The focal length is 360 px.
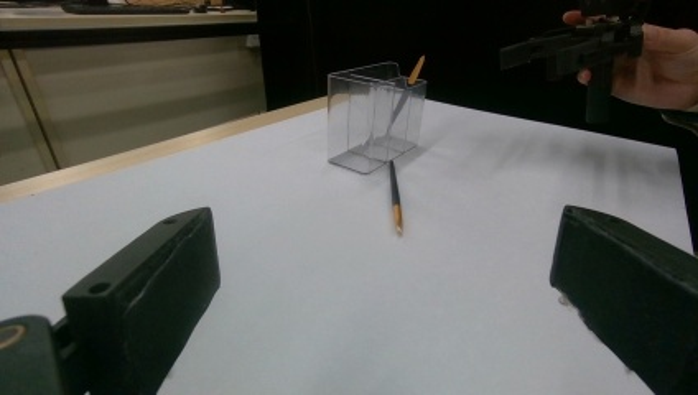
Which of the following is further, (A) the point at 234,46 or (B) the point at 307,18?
(A) the point at 234,46

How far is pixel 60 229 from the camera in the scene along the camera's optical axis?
289 mm

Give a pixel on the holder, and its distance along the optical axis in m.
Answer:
(374, 116), 0.371 m

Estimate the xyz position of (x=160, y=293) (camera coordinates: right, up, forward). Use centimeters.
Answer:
(-3.5, -1.8, 6.7)

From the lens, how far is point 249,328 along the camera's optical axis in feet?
0.70

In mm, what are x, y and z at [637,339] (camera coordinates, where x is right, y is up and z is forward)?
(51, -25, 63)

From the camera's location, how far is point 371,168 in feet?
1.32

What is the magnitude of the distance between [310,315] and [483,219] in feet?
0.62

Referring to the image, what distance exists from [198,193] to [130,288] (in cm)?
31.0

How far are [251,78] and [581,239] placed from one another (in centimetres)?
192.2

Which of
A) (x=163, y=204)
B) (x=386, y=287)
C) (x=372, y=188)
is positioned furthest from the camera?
(x=372, y=188)

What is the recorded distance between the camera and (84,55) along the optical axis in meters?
1.23

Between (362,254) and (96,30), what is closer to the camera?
(362,254)

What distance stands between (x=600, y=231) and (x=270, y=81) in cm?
147.4

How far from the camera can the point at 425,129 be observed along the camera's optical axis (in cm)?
54.0

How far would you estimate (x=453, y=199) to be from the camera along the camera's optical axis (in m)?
0.36

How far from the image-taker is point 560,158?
0.46 m

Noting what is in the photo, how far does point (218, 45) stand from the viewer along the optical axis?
1605mm
